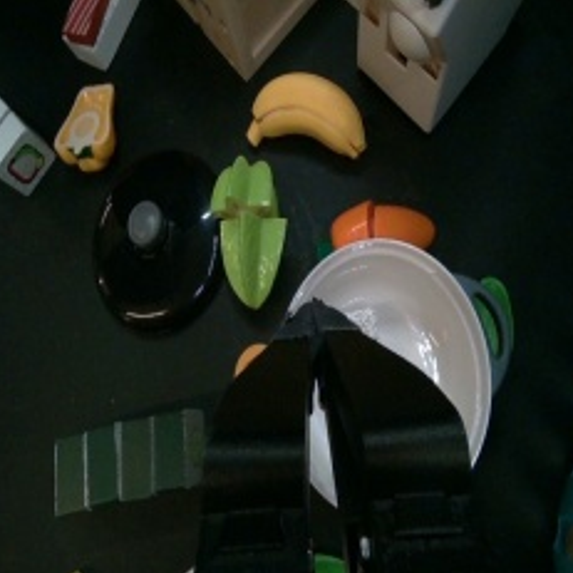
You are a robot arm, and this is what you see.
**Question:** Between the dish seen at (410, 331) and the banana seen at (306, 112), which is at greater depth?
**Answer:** banana

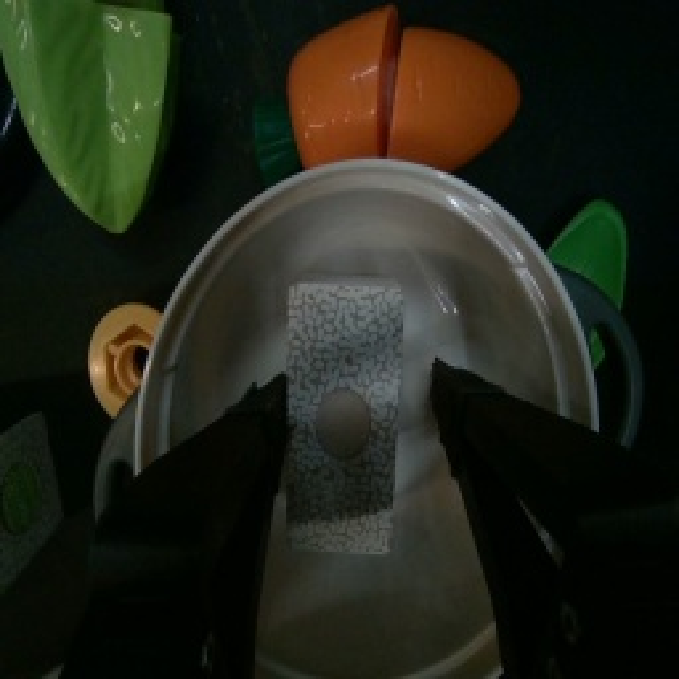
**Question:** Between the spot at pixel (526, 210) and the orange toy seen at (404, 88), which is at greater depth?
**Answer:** spot at pixel (526, 210)

